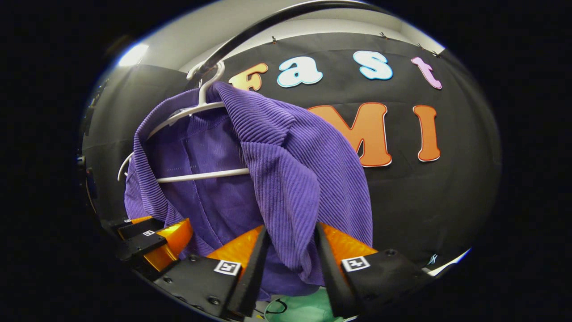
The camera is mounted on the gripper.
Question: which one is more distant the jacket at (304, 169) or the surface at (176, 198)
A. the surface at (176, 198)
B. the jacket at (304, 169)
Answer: A. the surface at (176, 198)

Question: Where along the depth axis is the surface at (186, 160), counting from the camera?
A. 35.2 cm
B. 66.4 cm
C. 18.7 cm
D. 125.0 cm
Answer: C. 18.7 cm

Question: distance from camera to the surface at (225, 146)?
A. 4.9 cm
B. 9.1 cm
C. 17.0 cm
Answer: C. 17.0 cm

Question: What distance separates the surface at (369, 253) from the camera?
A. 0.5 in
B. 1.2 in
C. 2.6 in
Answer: C. 2.6 in

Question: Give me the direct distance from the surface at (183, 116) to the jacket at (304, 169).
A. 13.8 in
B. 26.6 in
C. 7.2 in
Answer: C. 7.2 in

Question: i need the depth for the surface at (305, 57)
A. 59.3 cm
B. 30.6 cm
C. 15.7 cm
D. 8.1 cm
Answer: A. 59.3 cm

